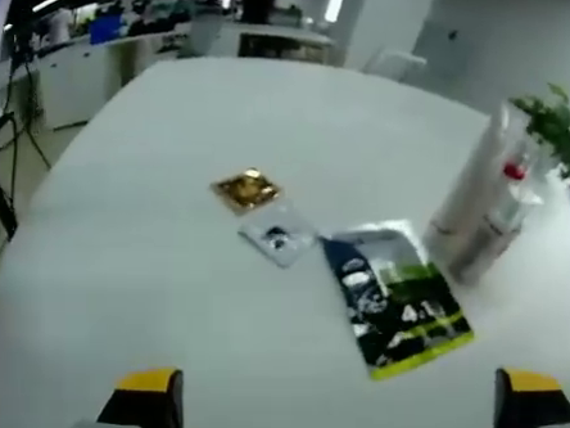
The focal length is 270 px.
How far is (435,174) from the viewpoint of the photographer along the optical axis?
425 millimetres

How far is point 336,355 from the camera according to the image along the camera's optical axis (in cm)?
18.6

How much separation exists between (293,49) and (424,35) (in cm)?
172.7

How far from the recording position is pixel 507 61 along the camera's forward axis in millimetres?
1731

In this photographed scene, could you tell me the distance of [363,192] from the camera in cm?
34.7

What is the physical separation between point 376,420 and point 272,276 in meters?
0.148

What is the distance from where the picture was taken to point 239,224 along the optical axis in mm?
278

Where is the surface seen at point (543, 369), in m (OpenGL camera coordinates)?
(0.282, -0.168, -0.161)

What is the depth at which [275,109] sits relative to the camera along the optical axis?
0.513 metres

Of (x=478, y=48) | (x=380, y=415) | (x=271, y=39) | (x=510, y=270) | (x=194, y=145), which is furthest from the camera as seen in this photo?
(x=271, y=39)

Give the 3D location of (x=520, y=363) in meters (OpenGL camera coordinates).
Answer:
(0.241, -0.152, -0.172)

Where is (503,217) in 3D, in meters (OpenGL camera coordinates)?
(0.196, 0.003, -0.190)

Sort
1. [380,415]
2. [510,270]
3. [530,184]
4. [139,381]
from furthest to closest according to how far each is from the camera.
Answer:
[530,184]
[510,270]
[380,415]
[139,381]

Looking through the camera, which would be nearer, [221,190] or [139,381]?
[139,381]

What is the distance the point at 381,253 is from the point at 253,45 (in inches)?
135.53

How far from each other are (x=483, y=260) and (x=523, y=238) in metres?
0.233

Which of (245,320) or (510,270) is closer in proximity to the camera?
(245,320)

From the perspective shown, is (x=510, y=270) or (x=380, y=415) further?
(x=510, y=270)

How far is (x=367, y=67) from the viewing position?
1065 millimetres

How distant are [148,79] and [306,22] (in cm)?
408.9

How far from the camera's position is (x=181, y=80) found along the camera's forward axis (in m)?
0.635

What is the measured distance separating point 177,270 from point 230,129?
277mm

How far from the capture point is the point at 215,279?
22.8 centimetres
